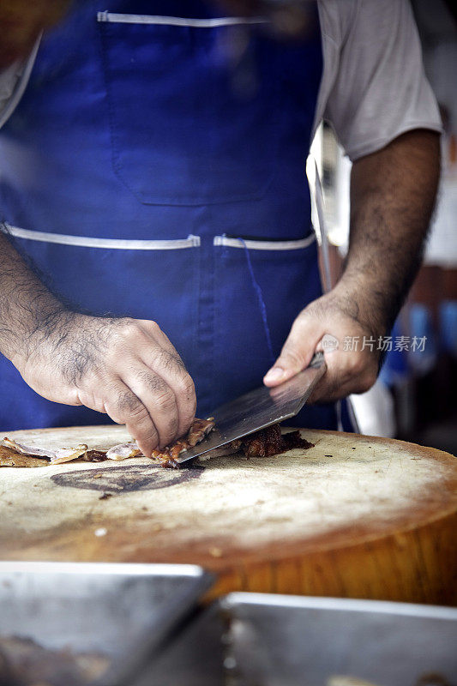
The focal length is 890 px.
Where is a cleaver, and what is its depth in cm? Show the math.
Position in the image: (260, 409)
Edges: (176, 460), (325, 370)
Apparent span = sqrt((325 - 176)^2 + (460 - 370)^2) = 174 px
Actual span ≈ 18.0 cm
Distance = focal length * actual span / apparent span = 890 * 18.0 / 174 = 92.1 cm
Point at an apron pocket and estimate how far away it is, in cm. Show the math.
Position in the image: (190, 108)
Edges: (132, 15), (245, 199)
Apparent span = sqrt((245 - 132)^2 + (199 - 15)^2) = 216 px
Actual span ≈ 25.0 cm
Distance = focal length * actual span / apparent span = 890 * 25.0 / 216 = 103.0 cm
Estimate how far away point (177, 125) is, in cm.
103.5
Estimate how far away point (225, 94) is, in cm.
105.3
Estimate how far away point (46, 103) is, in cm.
99.8
